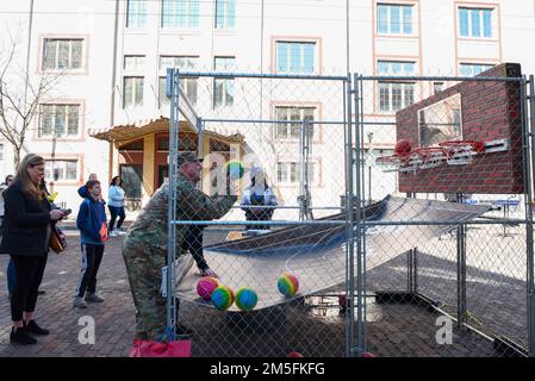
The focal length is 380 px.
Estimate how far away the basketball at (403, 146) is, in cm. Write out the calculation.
Opposite edges: (394, 147), (412, 147)
Real size: about 25.3 cm
Size in the image = 412 - 394 = 18 px
Depth = focal length * real size / size in the image = 380 * 25.3 / 18 = 534.1 cm
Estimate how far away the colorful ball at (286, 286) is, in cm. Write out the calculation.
Opposite edges: (288, 273), (288, 297)
Real size: about 23.5 cm
Size in the image = 297 - 273 = 24 px
Depth = focal length * real size / size in the image = 380 * 23.5 / 24 = 372.1 cm
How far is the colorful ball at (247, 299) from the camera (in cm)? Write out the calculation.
Opposite edges: (234, 299), (258, 299)
Real size: about 21.3 cm
Size in the image = 258 - 234 = 24 px
Depth = focal length * real size / size in the image = 380 * 21.3 / 24 = 337.2 cm
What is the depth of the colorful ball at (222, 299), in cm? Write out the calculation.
Opposite edges: (222, 285), (222, 310)
Real size: about 22.4 cm
Size in the image = 310 - 285 = 25 px
Depth = focal length * real size / size in the image = 380 * 22.4 / 25 = 340.5 cm
